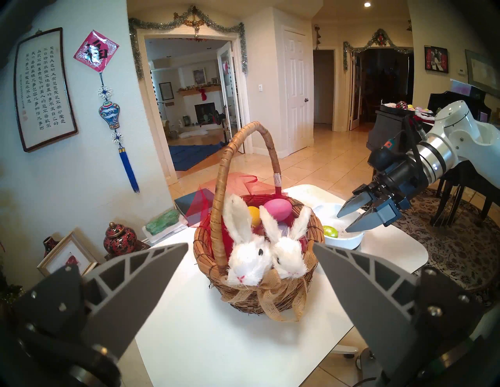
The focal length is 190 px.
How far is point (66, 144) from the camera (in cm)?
95.4
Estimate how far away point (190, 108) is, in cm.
456.0
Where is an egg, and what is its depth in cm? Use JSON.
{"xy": [278, 209], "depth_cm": 33.1}
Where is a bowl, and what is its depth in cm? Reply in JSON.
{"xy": [327, 211], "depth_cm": 49.1}
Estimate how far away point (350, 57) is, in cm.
344.4
